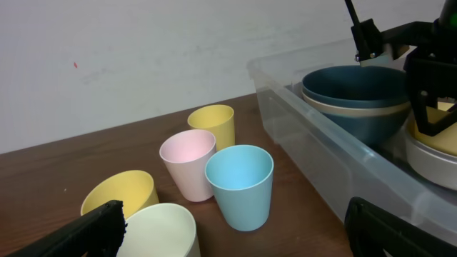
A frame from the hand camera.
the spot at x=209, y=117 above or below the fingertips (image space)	above
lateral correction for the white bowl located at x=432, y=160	right
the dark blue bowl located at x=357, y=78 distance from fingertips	16 inches
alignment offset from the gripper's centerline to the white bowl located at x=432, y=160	right: 9 inches; down: 3 inches
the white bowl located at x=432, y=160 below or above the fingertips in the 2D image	above
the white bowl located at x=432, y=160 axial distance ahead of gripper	6 inches
